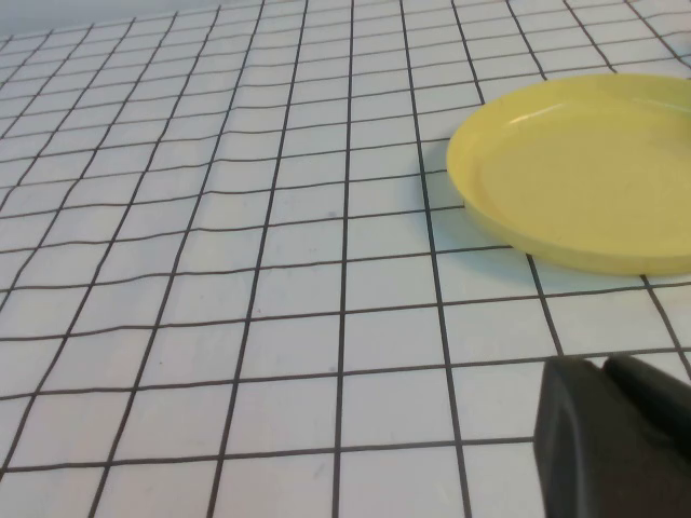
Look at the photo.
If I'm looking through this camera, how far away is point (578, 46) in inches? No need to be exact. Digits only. 20
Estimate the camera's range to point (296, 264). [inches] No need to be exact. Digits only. 14
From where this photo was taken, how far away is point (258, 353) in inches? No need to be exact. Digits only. 12
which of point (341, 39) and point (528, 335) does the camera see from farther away point (341, 39)
